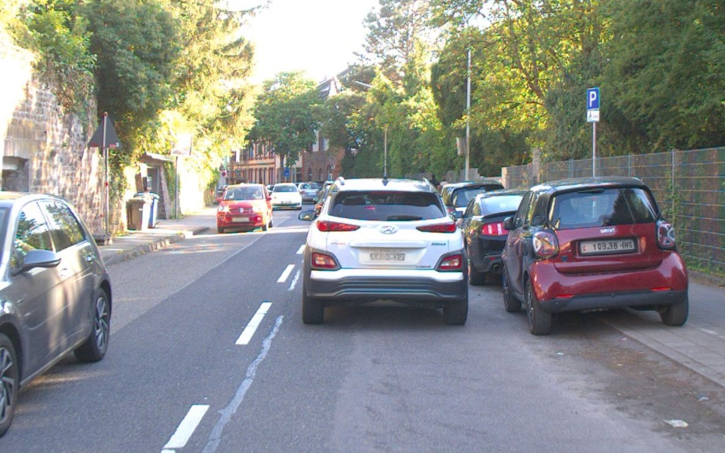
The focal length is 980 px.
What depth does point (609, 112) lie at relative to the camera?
20.8 m

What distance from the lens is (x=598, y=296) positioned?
33.1 ft

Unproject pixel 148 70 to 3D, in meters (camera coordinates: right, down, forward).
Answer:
(-5.63, -3.90, 25.64)

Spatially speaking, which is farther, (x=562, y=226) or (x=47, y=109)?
(x=47, y=109)

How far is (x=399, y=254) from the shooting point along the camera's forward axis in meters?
9.96

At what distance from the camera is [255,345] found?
928 centimetres

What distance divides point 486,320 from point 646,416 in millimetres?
4524

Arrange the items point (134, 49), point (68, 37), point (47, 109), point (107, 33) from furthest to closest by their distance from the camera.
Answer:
point (134, 49), point (107, 33), point (68, 37), point (47, 109)

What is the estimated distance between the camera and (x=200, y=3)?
170ft

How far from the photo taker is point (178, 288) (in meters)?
14.5

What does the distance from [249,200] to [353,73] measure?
4563cm

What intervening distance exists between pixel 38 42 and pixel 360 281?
13.3 m

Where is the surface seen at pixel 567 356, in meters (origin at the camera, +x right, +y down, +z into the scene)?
(1.84, 1.11, 8.90)

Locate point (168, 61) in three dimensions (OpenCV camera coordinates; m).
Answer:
(-5.31, -4.30, 26.66)

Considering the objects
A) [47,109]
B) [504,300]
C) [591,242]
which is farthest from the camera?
[47,109]

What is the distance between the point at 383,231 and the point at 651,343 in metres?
2.79

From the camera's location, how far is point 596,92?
65.9ft

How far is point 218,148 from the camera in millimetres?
54458

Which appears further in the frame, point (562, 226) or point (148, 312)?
point (148, 312)

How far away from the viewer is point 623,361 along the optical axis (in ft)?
28.4

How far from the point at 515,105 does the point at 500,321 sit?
2179cm

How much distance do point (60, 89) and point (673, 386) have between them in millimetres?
16577

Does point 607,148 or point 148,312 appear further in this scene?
point 607,148
